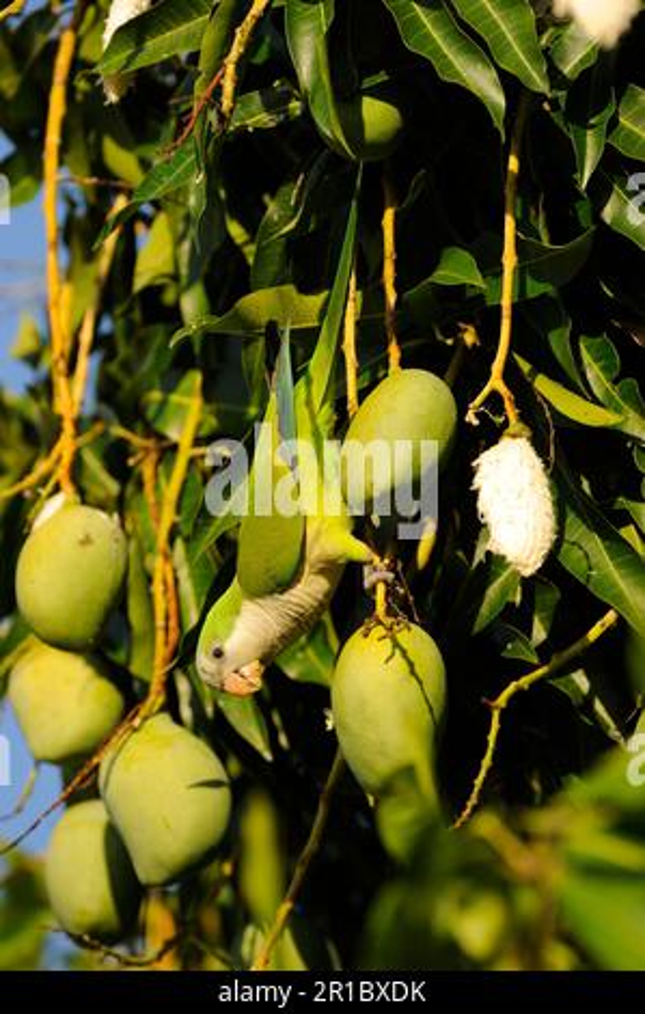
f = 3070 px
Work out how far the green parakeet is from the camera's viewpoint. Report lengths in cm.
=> 158
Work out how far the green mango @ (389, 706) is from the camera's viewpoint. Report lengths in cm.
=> 155
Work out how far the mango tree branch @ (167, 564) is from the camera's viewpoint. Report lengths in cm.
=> 191
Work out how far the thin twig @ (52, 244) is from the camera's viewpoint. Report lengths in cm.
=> 195
